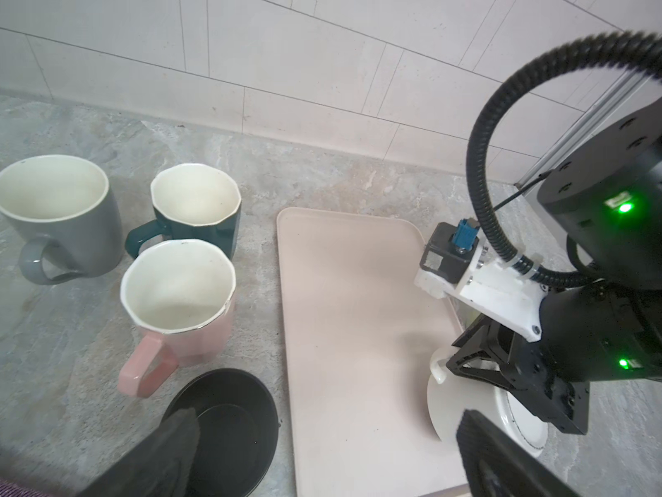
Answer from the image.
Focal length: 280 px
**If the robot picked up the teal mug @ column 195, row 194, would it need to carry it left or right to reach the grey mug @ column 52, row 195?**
Left.

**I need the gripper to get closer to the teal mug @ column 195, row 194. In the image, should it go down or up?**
Up.

